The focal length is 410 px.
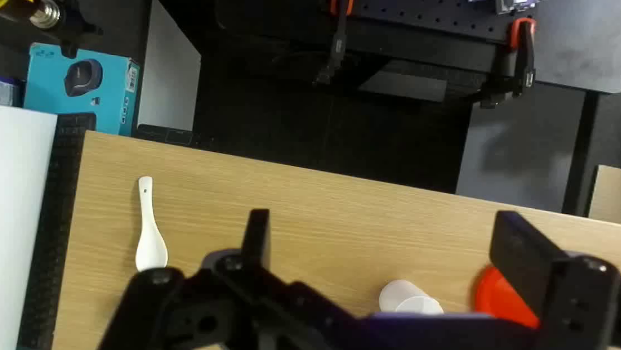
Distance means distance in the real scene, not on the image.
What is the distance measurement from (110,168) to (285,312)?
0.570 metres

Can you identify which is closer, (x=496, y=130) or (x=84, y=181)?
(x=84, y=181)

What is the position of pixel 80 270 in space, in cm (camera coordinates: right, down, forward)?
(-33.1, 13.7, 58.6)

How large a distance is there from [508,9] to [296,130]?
0.846 meters

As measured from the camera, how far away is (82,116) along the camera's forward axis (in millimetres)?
618

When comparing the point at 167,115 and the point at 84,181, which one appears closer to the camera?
the point at 84,181

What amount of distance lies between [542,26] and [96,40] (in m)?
0.704

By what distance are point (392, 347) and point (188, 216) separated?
55.3cm

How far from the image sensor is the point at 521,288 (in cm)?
14.1

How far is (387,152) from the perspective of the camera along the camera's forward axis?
136.2cm

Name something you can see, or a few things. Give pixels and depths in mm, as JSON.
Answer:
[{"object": "cup", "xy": [399, 296], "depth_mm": 562}, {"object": "white spoon", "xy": [150, 245], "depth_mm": 574}, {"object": "plate", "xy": [500, 296], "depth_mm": 632}]

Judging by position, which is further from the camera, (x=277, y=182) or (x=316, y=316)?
(x=277, y=182)

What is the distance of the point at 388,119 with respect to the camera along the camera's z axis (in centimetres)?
135.3

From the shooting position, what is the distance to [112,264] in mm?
589

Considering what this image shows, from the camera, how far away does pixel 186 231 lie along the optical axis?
23.39 inches

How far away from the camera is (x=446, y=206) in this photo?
62.2 centimetres

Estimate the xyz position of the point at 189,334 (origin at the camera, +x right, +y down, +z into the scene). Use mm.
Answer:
(-33, 44, 112)

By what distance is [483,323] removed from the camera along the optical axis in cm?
9.5
